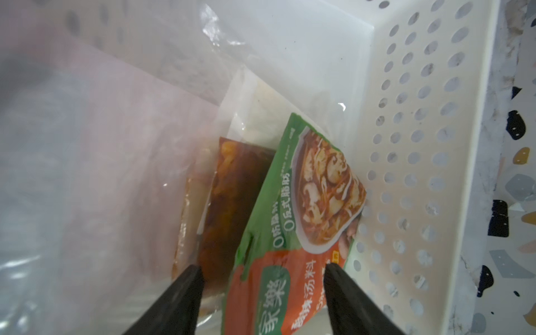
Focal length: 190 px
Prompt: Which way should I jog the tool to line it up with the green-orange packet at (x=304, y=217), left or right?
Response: right

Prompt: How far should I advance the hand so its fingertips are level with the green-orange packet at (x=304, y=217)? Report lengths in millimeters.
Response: 24

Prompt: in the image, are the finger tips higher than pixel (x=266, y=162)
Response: no

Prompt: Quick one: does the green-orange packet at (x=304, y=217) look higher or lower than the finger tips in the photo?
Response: higher

